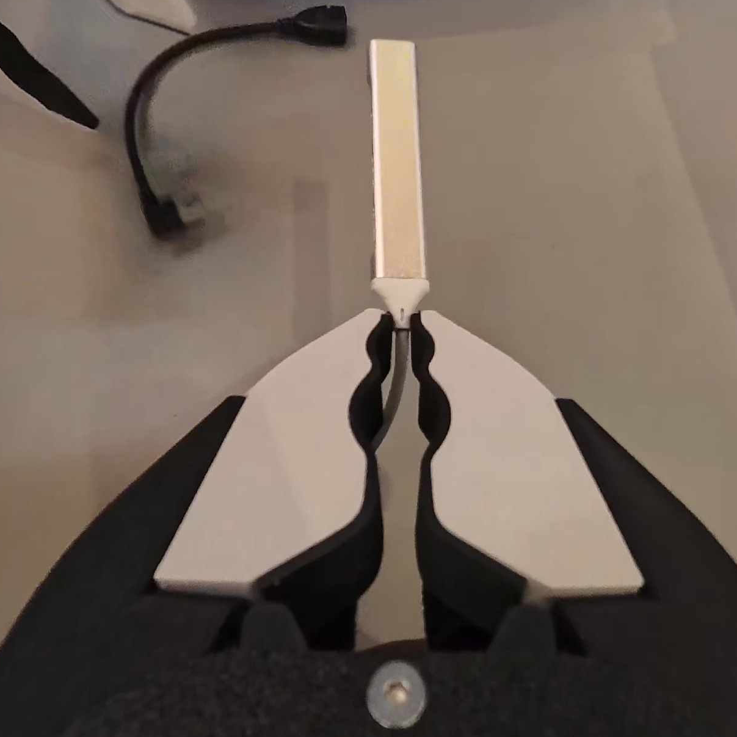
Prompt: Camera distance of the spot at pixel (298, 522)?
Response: Looks like 7.2 centimeters.

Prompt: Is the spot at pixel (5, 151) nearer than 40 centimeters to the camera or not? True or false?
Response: True.

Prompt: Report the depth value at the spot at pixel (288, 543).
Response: The depth is 7.0 centimeters.

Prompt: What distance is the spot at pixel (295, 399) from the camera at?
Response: Close to 9.5 centimeters.

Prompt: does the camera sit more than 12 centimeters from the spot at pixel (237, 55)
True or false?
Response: True.

